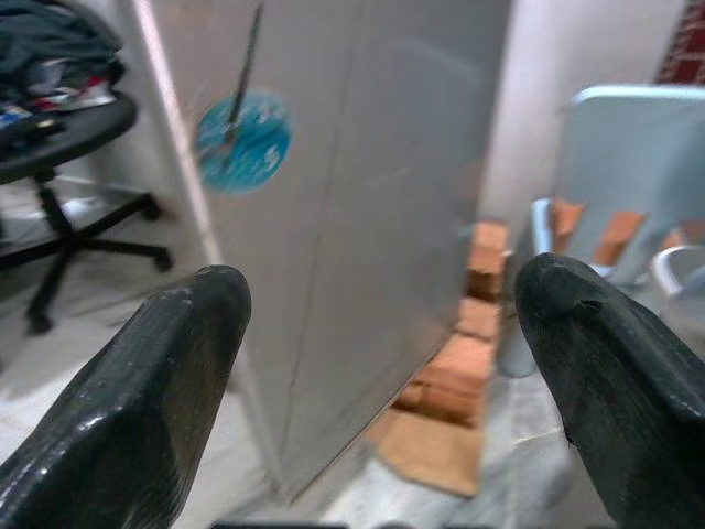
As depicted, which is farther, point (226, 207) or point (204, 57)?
point (226, 207)

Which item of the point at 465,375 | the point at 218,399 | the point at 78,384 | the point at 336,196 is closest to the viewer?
the point at 78,384

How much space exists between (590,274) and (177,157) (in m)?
0.254

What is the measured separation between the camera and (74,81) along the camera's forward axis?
105.1 cm

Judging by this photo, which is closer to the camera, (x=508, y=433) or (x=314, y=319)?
(x=314, y=319)

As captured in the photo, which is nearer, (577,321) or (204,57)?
(577,321)

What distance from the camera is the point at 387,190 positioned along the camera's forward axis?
1.542 ft

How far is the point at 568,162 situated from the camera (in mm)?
682

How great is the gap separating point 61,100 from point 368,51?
987 mm

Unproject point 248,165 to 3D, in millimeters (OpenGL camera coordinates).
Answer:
(-75, 69, -316)

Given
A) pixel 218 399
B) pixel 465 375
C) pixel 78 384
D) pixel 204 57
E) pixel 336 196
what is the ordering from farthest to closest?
1. pixel 465 375
2. pixel 336 196
3. pixel 204 57
4. pixel 218 399
5. pixel 78 384

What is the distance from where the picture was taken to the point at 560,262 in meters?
0.093

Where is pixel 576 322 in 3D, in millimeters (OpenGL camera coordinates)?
(37, -10, -76)

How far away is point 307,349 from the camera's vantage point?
0.468 metres

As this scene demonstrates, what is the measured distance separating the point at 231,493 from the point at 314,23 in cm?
80.4

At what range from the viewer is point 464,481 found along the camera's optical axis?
0.815 metres

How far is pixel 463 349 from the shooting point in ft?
2.756

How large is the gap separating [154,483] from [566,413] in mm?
70

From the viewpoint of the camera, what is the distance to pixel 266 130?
1.035ft

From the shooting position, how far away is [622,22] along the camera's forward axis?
2.794ft

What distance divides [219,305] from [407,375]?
0.732 metres

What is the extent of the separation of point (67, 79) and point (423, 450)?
112.9 cm

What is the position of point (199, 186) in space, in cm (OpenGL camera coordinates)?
(-10.1, 5.0, -29.3)
